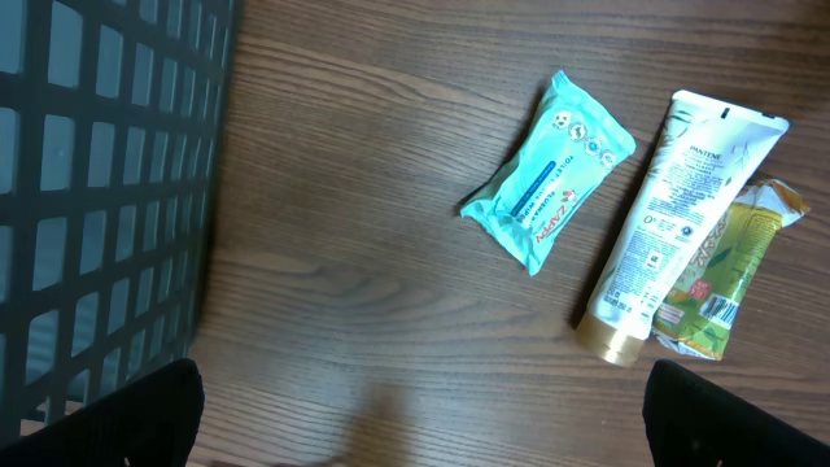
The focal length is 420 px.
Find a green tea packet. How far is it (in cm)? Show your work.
Location: (695, 317)
Edge pixels: (678, 352), (779, 182)
Apparent size = sqrt((779 - 678)**2 + (352 - 182)**2) = 198 px
Actual size ~ 13.9 cm
Depth = focal length * actual size / apparent size = 420 * 13.9 / 198 = 29.5 cm
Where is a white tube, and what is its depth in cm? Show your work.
Location: (719, 138)
Edge pixels: (580, 340), (735, 105)
Apparent size = sqrt((735 - 580)**2 + (340 - 105)**2) = 282 px
Actual size ~ 21.0 cm
Depth = focal length * actual size / apparent size = 420 * 21.0 / 282 = 31.3 cm
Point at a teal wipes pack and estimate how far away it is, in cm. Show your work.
Location: (577, 144)
Edge pixels: (495, 237), (600, 105)
Apparent size = sqrt((600 - 495)**2 + (237 - 105)**2) = 169 px
Actual size ~ 12.3 cm
Depth = focal length * actual size / apparent size = 420 * 12.3 / 169 = 30.6 cm
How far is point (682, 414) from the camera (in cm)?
7.5
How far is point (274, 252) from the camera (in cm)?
34.7
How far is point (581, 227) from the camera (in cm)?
34.4
